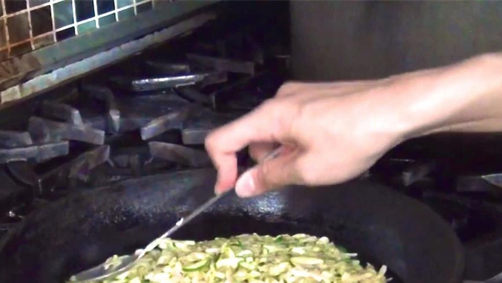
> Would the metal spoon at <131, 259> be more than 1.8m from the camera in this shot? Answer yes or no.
No.
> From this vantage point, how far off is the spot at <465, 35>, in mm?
Depth: 877mm.
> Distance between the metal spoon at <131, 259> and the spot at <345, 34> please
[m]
~0.26m
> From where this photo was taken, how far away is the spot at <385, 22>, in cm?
91cm.
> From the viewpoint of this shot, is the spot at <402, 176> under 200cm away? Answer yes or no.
Yes.
